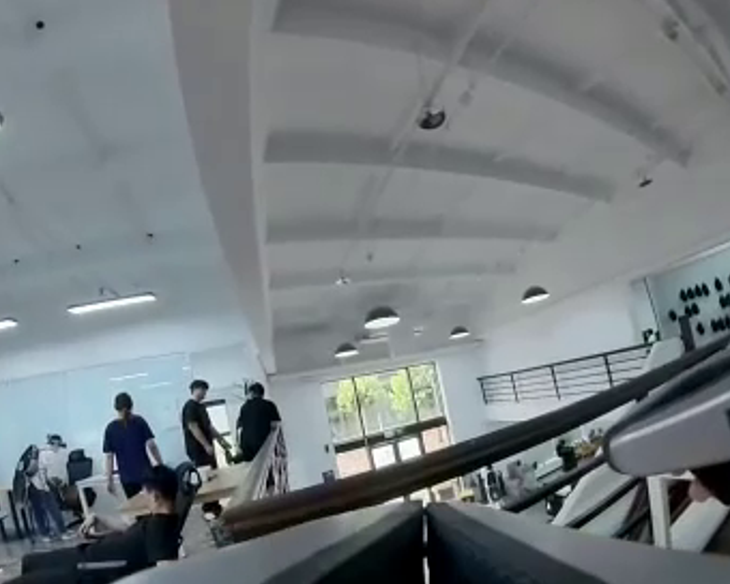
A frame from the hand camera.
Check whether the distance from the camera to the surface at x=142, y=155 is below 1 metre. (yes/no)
no
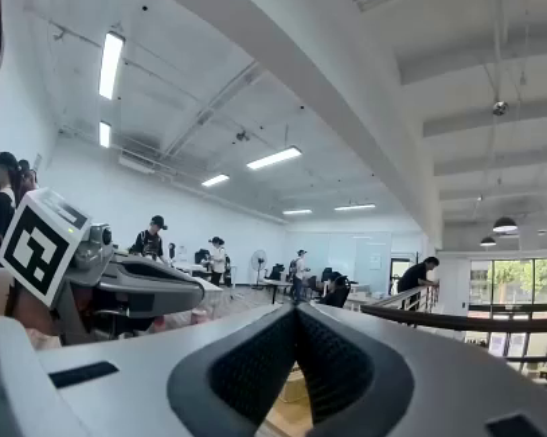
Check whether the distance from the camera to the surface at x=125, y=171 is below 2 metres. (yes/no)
no
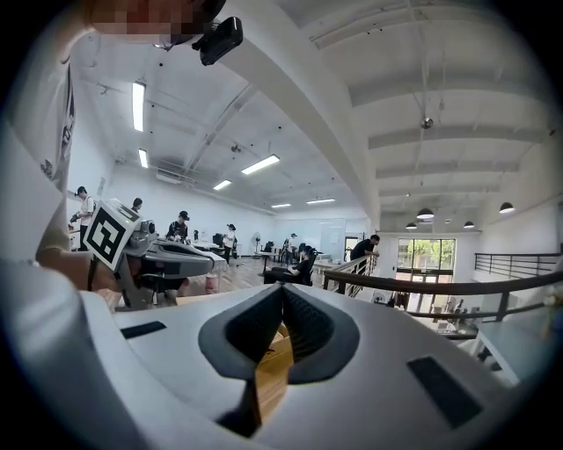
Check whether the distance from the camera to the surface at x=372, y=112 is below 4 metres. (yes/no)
yes
